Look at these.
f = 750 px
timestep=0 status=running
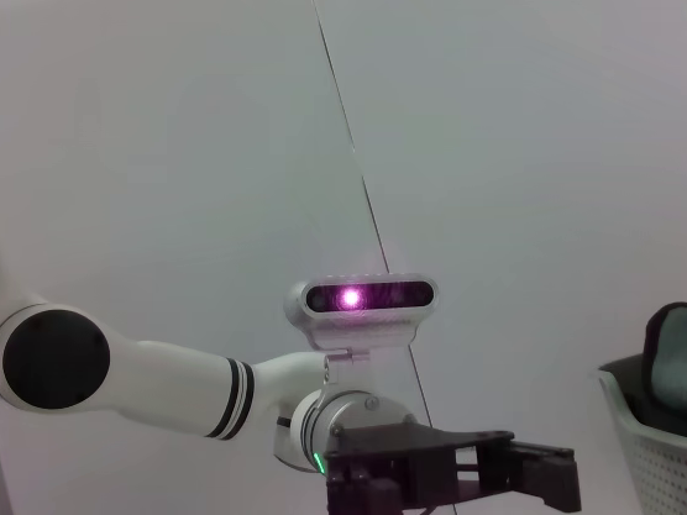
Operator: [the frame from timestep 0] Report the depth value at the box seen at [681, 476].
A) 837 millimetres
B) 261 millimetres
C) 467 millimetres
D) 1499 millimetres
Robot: C
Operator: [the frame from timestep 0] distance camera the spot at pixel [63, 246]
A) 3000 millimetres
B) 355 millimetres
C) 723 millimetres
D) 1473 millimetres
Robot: C
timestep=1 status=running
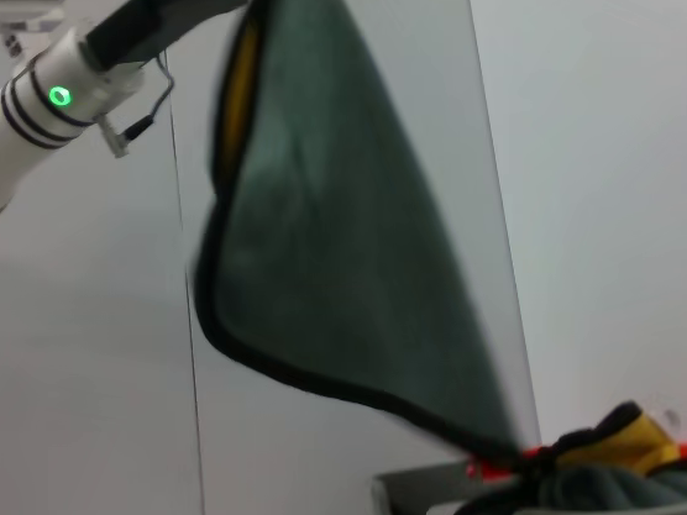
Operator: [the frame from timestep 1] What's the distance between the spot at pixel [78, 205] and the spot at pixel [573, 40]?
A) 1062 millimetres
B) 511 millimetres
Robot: B
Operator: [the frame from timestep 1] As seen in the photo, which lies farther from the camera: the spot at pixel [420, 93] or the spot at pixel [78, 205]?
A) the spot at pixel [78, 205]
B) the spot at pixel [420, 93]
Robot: B
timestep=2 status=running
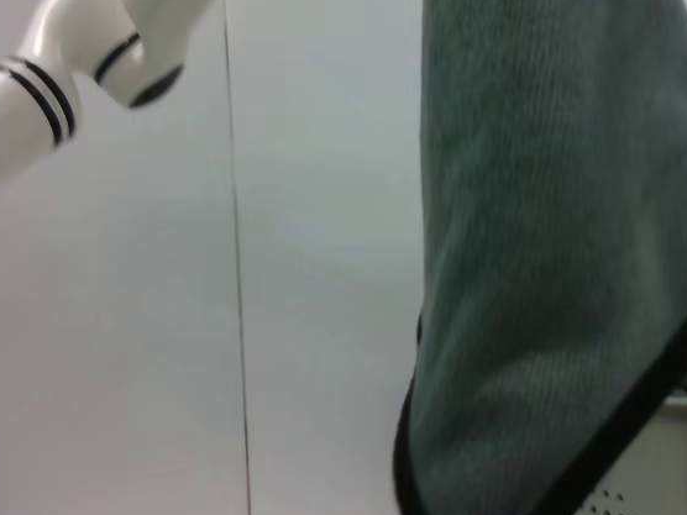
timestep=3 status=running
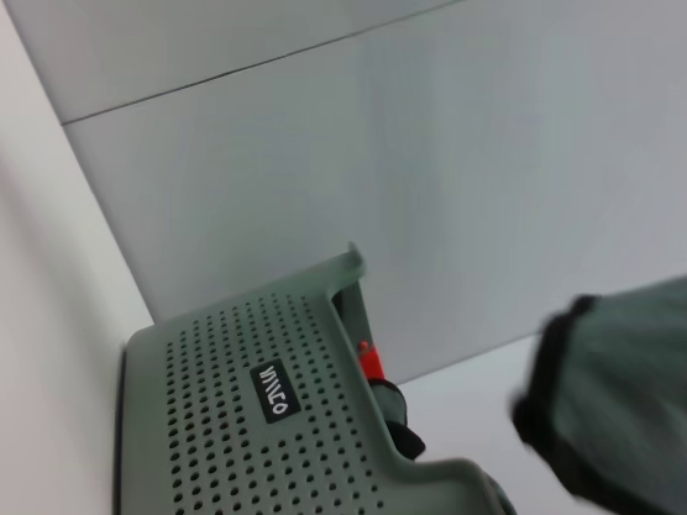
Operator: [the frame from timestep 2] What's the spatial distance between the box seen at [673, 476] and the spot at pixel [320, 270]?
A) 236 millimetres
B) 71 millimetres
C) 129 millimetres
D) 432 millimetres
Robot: D
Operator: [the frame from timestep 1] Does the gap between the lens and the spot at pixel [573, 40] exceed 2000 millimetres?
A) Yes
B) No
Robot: B
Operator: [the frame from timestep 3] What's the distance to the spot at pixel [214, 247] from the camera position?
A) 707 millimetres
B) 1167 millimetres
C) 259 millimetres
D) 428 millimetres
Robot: A
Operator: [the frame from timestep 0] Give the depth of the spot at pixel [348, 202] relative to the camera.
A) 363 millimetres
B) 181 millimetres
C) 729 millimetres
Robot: C
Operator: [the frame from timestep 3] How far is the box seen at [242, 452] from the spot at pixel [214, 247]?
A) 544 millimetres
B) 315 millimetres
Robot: B
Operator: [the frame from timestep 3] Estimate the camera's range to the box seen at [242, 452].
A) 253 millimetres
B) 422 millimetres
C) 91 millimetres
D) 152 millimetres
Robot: B
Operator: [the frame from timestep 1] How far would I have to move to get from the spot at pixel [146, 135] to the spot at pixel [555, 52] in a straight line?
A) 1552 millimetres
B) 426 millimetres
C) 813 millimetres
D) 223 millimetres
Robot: B
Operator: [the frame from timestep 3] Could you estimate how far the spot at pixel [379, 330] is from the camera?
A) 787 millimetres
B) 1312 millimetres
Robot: A
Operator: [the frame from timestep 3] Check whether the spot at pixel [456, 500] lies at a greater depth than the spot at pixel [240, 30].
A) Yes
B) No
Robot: B
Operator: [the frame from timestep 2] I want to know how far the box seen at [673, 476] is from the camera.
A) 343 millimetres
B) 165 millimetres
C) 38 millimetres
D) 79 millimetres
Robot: A
